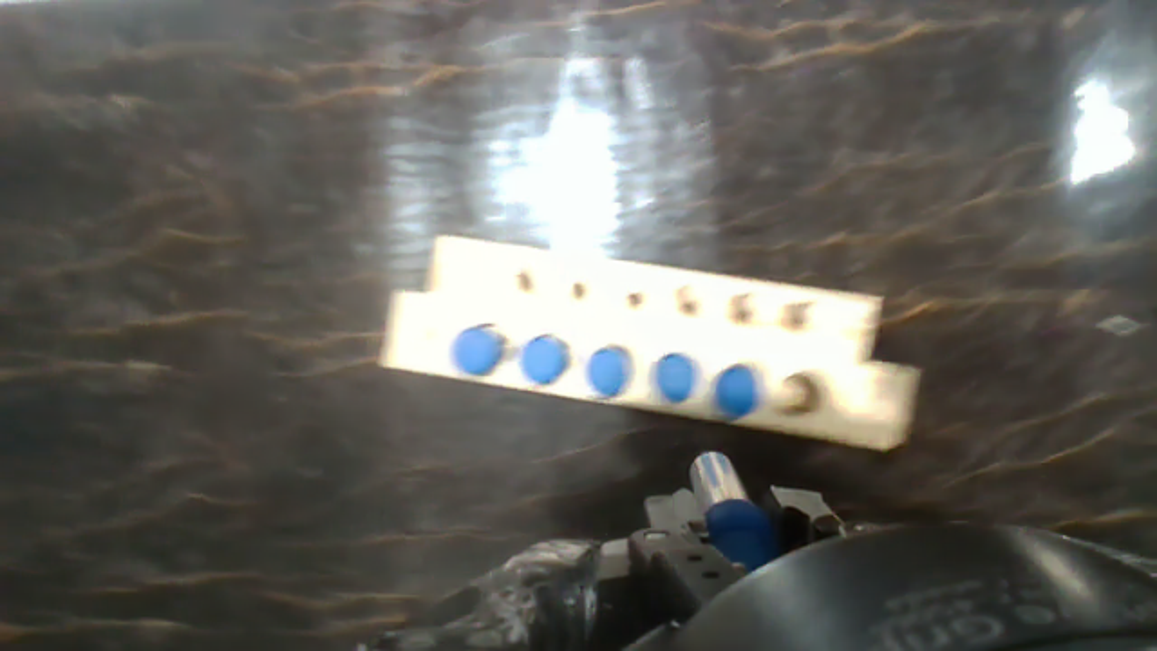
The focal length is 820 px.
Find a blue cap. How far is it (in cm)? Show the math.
Location: (479, 342)
Opposite edges: (452, 350), (501, 350)
Apparent size = 501 - 452 = 49 px
Actual size ~ 2.0 cm
Depth = focal length * actual size / apparent size = 820 * 2.0 / 49 = 33.5 cm
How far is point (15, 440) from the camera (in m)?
0.453
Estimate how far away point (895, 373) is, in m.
0.362
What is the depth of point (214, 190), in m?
0.448
